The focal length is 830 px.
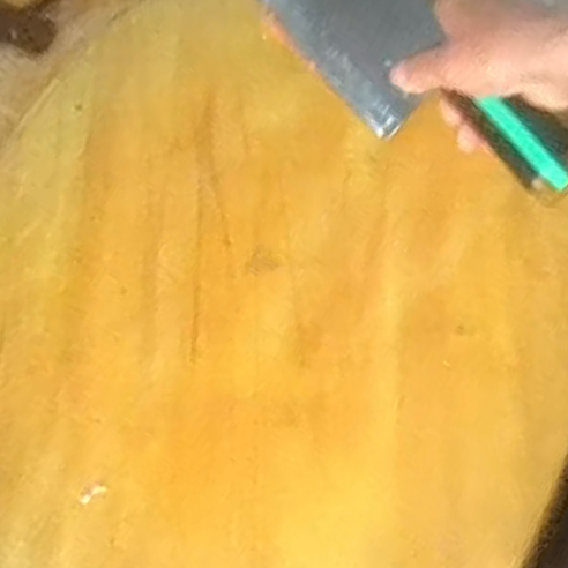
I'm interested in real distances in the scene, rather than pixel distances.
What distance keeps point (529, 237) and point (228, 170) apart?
0.176 m

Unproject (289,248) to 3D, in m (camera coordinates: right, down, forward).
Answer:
(0.003, -0.019, 0.460)

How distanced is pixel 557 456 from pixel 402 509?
8.1cm

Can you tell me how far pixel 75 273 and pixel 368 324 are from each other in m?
0.163

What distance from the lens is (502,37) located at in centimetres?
41.1

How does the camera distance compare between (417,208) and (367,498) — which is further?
(417,208)

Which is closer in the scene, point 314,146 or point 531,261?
point 531,261

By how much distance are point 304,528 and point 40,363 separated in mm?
162

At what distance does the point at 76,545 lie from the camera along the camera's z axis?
0.401 metres

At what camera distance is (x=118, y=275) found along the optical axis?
46.3cm

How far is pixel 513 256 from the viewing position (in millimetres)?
442

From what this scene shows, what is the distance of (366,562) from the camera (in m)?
0.383

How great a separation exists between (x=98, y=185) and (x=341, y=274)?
15.1cm

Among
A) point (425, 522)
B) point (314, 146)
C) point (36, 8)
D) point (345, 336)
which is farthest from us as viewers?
point (36, 8)

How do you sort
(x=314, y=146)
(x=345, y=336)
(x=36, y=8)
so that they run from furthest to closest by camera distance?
(x=36, y=8), (x=314, y=146), (x=345, y=336)

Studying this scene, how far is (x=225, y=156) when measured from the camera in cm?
48.9

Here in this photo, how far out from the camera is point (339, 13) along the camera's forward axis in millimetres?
499

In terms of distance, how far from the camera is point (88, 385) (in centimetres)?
43.5

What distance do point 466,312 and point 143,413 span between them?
17.5 centimetres

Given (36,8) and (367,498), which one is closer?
(367,498)

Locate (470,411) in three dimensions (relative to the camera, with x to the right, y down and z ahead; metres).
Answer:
(0.094, 0.065, 0.409)

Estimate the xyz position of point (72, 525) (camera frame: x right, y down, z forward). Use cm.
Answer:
(-10.0, 11.5, 40.5)

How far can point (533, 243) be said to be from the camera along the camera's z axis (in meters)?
0.443
